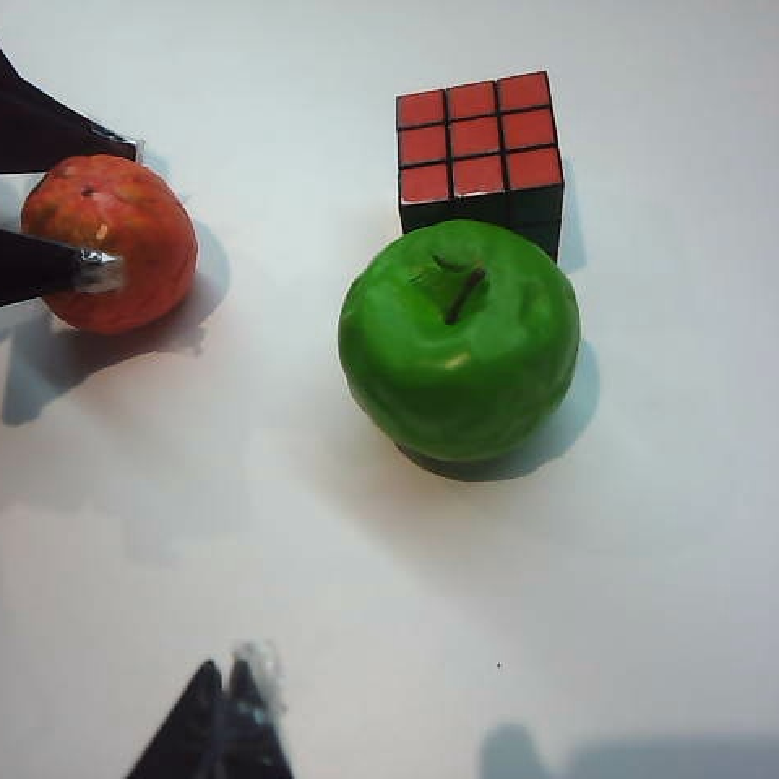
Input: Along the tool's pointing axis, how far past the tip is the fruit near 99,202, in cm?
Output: 22.7cm ahead.
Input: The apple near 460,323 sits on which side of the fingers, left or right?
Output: Right, judging by the image.
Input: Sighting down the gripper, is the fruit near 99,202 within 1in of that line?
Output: No.
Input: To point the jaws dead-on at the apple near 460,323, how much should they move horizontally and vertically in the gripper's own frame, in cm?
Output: The gripper should go 5.6cm right and 2.1cm down.
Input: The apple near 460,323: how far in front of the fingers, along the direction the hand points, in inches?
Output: Looks like 5.7in.
